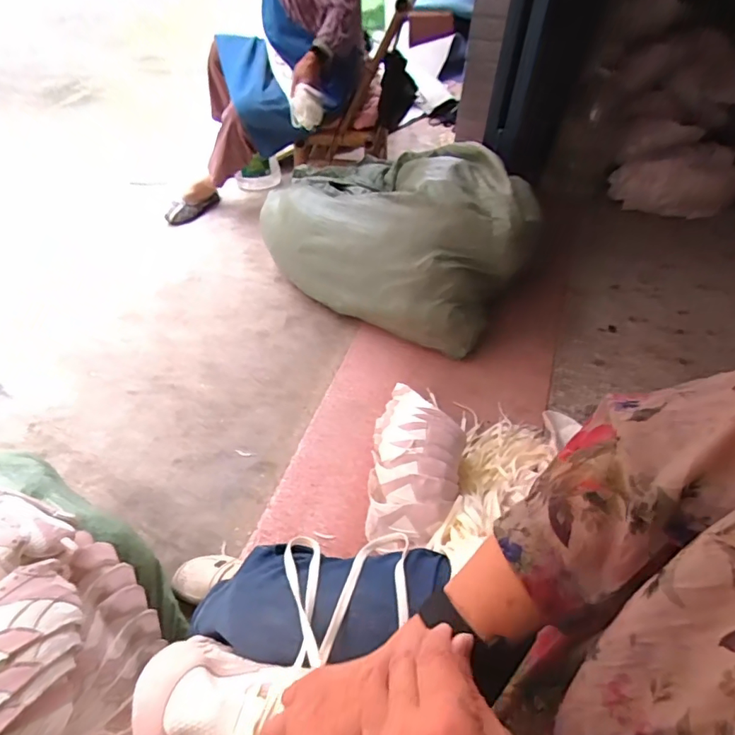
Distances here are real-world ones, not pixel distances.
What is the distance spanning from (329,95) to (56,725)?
5.461ft

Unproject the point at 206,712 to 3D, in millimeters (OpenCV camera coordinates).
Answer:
(-118, 252, 355)

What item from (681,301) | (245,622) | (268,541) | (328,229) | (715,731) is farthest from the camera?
(681,301)

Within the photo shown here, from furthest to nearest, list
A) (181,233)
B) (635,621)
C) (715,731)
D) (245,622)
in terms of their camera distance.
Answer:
(181,233), (245,622), (635,621), (715,731)

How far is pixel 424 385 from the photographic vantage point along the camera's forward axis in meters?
1.182

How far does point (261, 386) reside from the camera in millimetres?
1217

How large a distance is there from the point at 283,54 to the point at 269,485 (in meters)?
1.399

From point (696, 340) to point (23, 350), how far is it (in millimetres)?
1869

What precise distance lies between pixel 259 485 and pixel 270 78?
134.7cm

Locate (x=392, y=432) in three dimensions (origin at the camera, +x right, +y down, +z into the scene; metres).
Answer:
(0.048, 0.126, 0.935)

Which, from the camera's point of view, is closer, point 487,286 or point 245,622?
point 245,622

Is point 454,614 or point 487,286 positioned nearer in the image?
point 454,614

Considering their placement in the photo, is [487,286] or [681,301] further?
[681,301]

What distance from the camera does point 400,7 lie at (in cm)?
143.5

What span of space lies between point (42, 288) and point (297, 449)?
3.566 ft

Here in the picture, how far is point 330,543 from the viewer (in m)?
0.931

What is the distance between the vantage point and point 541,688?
33.3 cm

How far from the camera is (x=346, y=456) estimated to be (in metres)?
1.062

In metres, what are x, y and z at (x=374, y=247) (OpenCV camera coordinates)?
(0.016, -0.278, 1.125)

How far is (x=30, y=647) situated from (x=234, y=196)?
1.736m

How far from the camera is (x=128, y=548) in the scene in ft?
2.534

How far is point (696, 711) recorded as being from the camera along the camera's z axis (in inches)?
8.32

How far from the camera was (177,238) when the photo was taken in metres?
1.710
